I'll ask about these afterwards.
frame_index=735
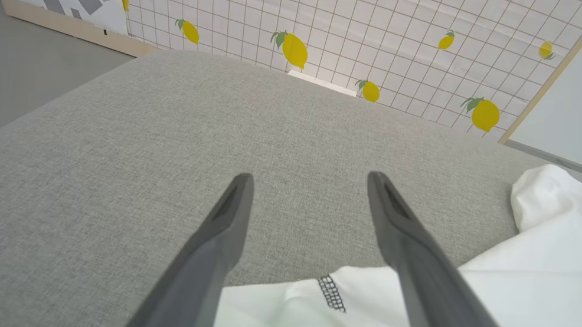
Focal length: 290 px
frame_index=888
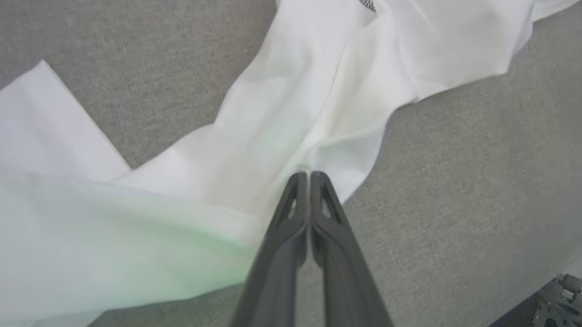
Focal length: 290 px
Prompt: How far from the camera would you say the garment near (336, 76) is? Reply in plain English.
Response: Its depth is about 14.3 cm.

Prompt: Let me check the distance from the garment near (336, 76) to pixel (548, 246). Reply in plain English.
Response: About 18.0 cm apart.

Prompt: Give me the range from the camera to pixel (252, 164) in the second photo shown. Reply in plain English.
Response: 13.4 cm.

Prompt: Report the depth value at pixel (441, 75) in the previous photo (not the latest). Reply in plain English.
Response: It's about 78.6 cm away.

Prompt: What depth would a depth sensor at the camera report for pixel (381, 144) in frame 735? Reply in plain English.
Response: 29.5 cm, roughly.

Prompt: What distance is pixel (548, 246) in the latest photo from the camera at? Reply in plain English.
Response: Estimated at 17.8 cm.

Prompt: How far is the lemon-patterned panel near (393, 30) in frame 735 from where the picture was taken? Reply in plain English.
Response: 75.1 cm from the camera.

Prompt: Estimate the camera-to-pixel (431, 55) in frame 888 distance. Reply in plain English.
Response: About 16.2 cm.

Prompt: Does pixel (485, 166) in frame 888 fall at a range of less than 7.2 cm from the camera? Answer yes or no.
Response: no

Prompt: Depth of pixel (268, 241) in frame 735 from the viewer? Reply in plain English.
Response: The depth is 18.9 cm.

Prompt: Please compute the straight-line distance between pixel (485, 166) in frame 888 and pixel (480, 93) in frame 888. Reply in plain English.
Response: Around 5.0 cm, point to point.

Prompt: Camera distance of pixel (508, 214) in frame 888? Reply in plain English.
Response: Pixel (508, 214) in frame 888 sits about 17.7 cm away.

